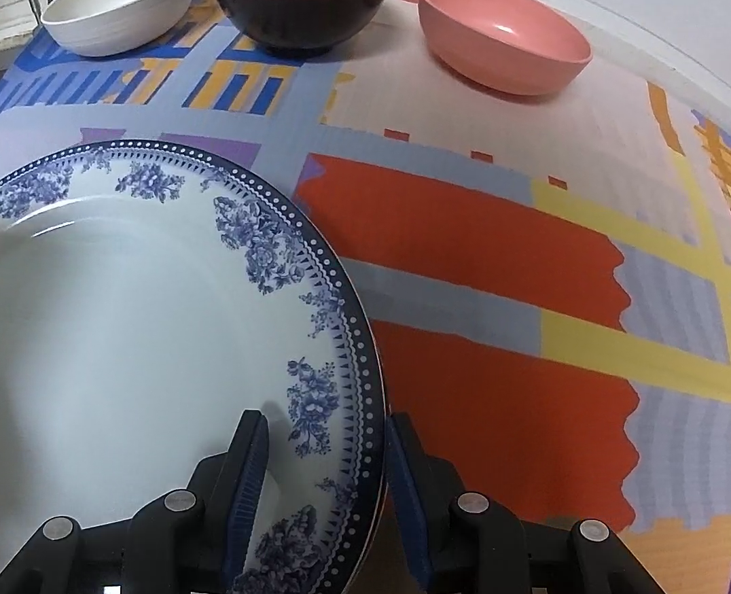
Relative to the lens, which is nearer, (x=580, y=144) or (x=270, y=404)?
(x=270, y=404)

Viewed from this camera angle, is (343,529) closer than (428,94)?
Yes

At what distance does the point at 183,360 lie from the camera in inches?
5.15

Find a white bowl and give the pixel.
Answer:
(122,5)

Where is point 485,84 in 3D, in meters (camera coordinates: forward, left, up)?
(0.242, -0.081, 0.139)

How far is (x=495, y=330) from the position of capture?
171 millimetres

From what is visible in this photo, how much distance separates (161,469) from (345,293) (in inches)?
3.24

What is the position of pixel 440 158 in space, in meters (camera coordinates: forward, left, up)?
(0.215, -0.041, 0.074)

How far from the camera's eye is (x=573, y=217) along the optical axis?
0.693 ft

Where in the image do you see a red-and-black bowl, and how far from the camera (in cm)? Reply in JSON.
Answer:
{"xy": [301, 5], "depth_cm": 18.4}

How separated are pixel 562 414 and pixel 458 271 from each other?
77 millimetres

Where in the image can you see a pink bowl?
(502,33)

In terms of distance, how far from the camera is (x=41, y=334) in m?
0.126

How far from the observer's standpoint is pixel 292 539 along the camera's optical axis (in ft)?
0.325

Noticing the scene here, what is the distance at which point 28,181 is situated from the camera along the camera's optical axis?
0.440 feet

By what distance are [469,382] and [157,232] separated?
13.5 cm

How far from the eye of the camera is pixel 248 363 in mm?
130

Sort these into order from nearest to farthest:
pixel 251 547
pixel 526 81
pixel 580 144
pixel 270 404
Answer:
pixel 251 547 → pixel 270 404 → pixel 526 81 → pixel 580 144

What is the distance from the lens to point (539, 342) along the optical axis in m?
0.172

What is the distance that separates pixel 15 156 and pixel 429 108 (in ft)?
0.877
